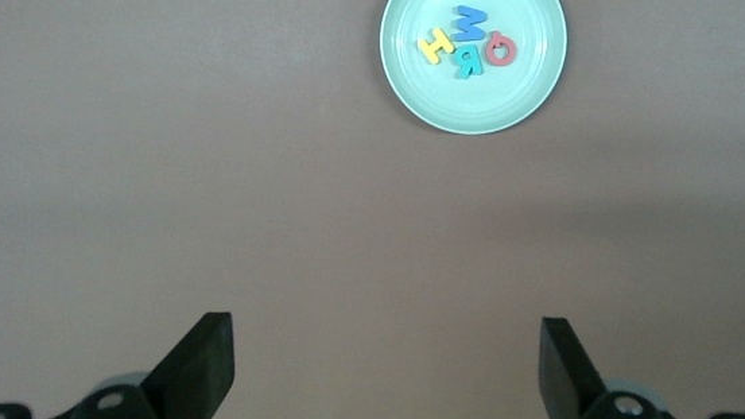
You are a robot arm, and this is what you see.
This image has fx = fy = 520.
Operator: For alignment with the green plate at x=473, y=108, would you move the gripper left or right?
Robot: Right
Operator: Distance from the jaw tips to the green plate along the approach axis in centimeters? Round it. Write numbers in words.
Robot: Forty-three centimetres
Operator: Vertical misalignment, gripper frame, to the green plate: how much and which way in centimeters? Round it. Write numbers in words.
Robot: Seven centimetres up
